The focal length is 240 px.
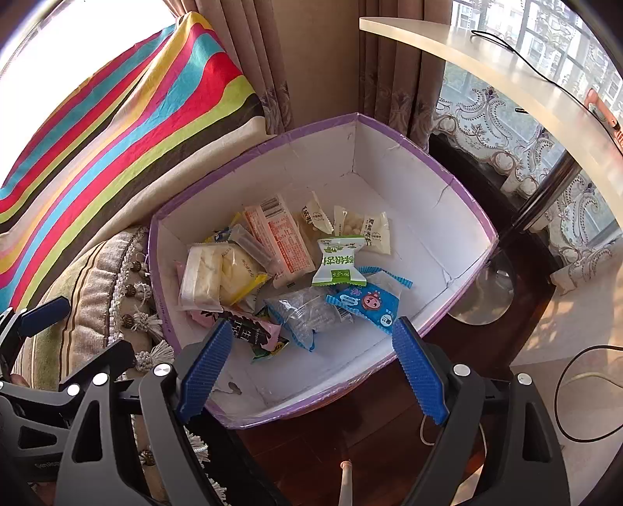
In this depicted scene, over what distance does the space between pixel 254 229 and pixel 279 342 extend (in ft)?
0.446

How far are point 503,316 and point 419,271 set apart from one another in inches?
33.75

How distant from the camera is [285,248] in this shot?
269 millimetres

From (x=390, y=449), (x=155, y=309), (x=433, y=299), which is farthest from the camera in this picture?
(x=390, y=449)

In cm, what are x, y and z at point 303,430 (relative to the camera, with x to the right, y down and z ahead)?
(-3.3, 60.7, 69.1)

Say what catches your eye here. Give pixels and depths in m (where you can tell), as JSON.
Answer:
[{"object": "blue cartoon packet", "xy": [366, 304], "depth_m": 0.238}, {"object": "black cable", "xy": [555, 399]}, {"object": "orange-printed packet", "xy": [284, 241], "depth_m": 0.270}, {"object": "green-and-white packet", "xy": [339, 261], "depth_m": 0.264}, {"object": "dark wooden floor", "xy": [351, 428], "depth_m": 0.679}]

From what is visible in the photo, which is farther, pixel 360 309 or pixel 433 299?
pixel 433 299

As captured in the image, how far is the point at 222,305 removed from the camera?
245mm

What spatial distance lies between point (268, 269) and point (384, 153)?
0.702 feet

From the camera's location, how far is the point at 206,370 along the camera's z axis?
0.078m

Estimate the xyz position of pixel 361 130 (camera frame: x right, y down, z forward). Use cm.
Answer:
(6.7, -17.6, 29.2)

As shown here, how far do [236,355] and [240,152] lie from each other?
0.779ft

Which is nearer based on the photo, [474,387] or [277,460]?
[474,387]

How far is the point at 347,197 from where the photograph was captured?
0.355 m

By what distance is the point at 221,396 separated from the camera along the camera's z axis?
0.179 meters

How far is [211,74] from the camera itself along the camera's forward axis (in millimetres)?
249

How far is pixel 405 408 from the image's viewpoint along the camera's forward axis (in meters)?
0.689

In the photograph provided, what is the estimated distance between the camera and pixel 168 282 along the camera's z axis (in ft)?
0.729
